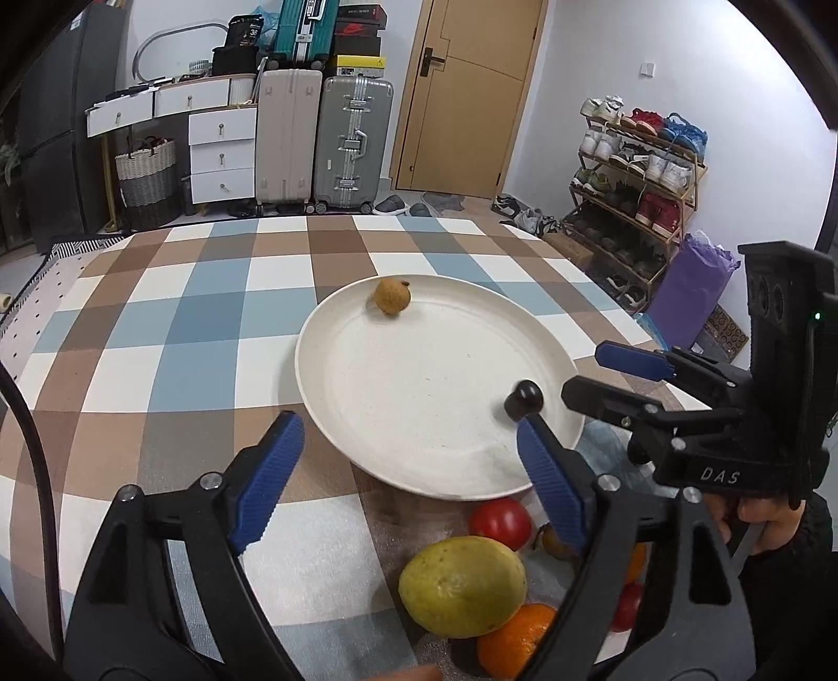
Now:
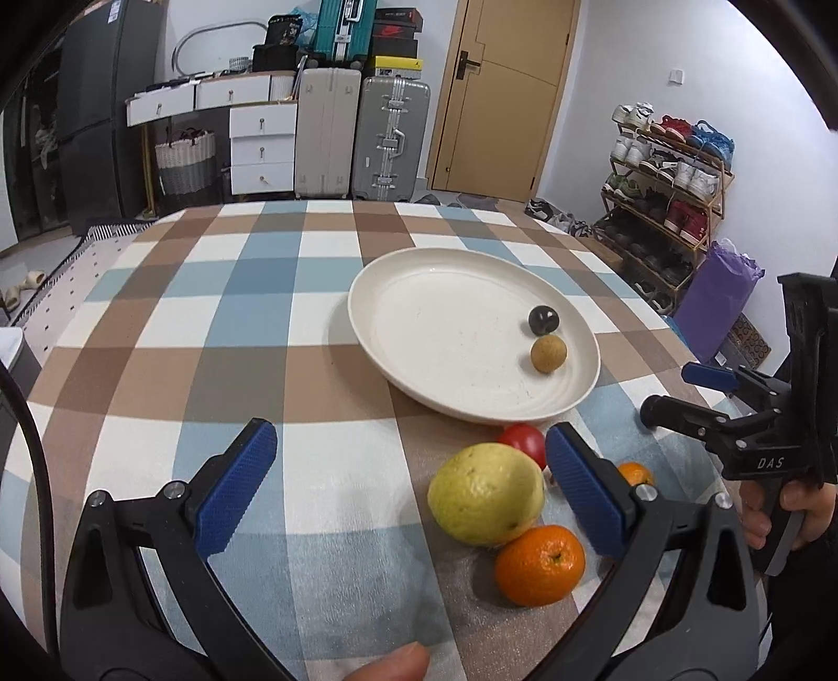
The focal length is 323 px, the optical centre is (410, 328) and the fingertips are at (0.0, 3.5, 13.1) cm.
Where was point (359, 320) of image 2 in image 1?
[308, 375]
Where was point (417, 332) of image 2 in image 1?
[377, 384]
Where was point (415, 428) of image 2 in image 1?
[380, 504]
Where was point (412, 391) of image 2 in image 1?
[373, 467]
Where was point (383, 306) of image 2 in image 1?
[338, 352]
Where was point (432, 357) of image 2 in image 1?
[396, 416]
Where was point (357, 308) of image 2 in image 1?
[307, 359]
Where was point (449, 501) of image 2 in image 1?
[422, 607]
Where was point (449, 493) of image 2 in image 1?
[421, 600]
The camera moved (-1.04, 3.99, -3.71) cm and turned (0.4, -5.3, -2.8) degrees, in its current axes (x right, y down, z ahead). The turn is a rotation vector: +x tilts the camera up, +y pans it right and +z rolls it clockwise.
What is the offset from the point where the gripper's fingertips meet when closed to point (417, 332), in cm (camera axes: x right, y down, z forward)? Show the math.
Same point in image 1: (377, 384)
Lens distortion: small
Corrected for the turn = (377, 384) rotated by (-0.4, 5.3, 2.8) degrees = (404, 385)
Shift in y = 385 - 332 = 53 px
Pixels from centre = 385 - 328 = 57 px
Depth = (focal length * move down - pixels from centre * move ahead) / shift = (323 * 3.99 - 57 * (-3.71)) / 53 = (1288.77 - (-211.47)) / 53 = 1500.24 / 53 = 28.3 cm
Right of the camera = (x - centre x) * depth / focal length = (417 - 410) * 28.3 / 323 = 0.6 cm
Down from the camera = (y - centre y) * depth / focal length = (332 - 328) * 28.3 / 323 = 0.4 cm
From the fingertips = (right, down, depth) - fingertips = (0.6, 0.4, 28.3) - (0.0, 3.5, 13.1) = (0.6, -3.1, 15.2) cm
Between the fingers? no
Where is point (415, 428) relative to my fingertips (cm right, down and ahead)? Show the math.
Same point in image 1: (380, 504)
Lens distortion: too large to triangulate
Depth ≈ 21.5 cm
Right of the camera ≈ 0.3 cm
Down from the camera ≈ 6.9 cm
From the fingertips = (right, down, depth) - fingertips = (0.3, 6.9, 21.5) - (0.0, 3.5, 13.1) = (0.3, 3.4, 8.4) cm
Between the fingers? no
